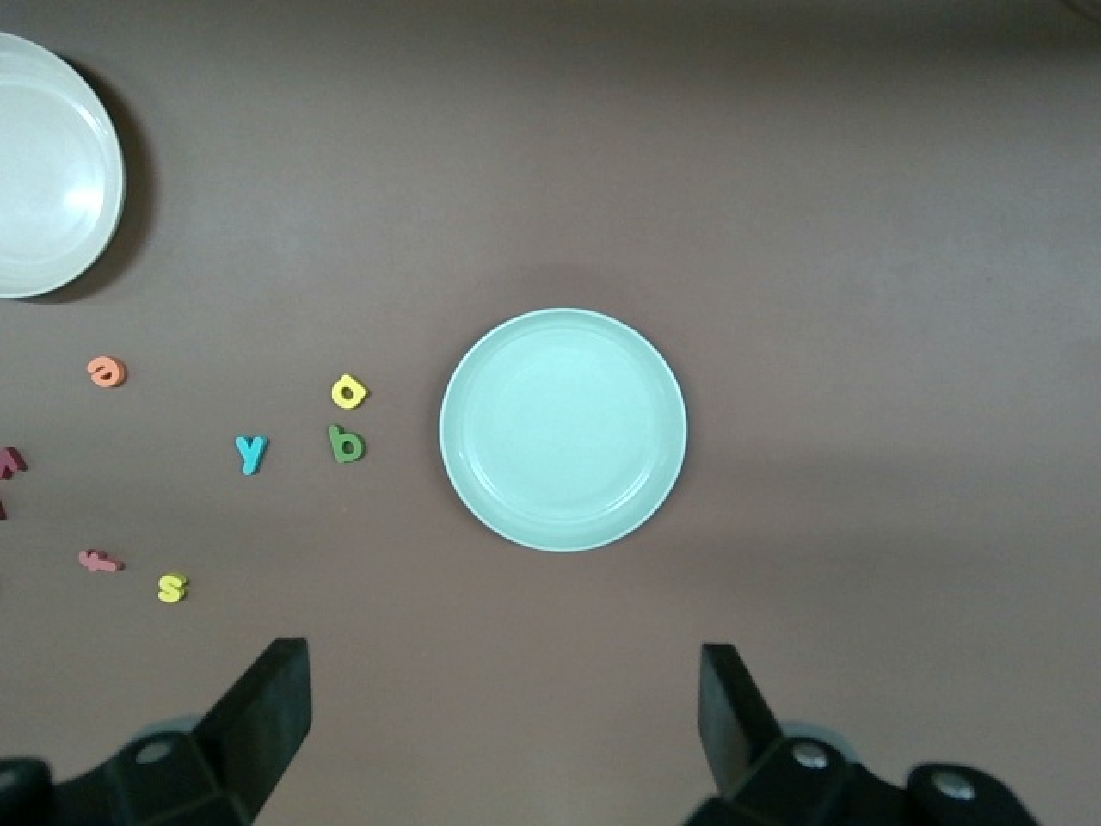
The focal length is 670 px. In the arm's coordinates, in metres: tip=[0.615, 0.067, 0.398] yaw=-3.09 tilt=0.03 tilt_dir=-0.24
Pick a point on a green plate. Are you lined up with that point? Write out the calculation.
Green plate: pixel (563, 429)
Going straight down, the gripper lands at: (549, 436)
Gap right in the image ≈ 0.011 m
Gap up in the image ≈ 0.005 m
Image right, in the arm's axes = (cos(yaw), sin(yaw)) = (cos(-3.09), sin(-3.09)) = (-0.999, -0.052)
Image up, in the arm's axes = (-sin(yaw), cos(yaw)) = (0.052, -0.999)
Move = gap right × image right + gap up × image up = 0.011 × (-0.999, -0.052) + 0.005 × (0.052, -0.999) = (-0.011, -0.006) m
Goal = tip + move = (0.615, 0.067) + (-0.011, -0.006) = (0.604, 0.061) m
Distance to move = √((-0.011)² + (-0.006)²) = 0.013 m
Lined up (within 0.02 m)? 0.013 < 0.02, so yes
